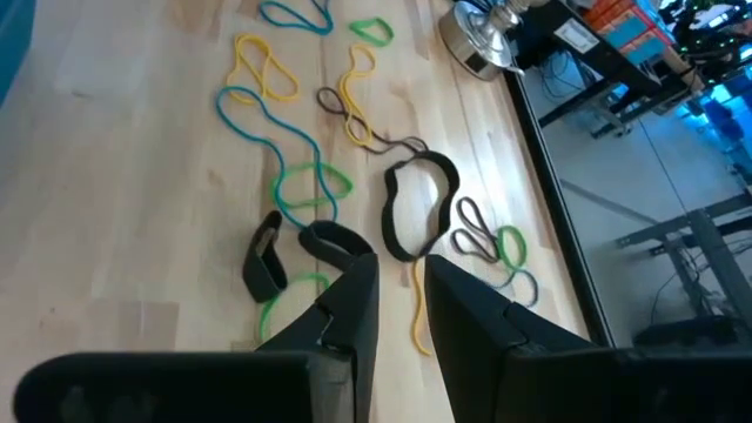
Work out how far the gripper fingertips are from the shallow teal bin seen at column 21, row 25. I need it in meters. About 0.243 m straight-line.
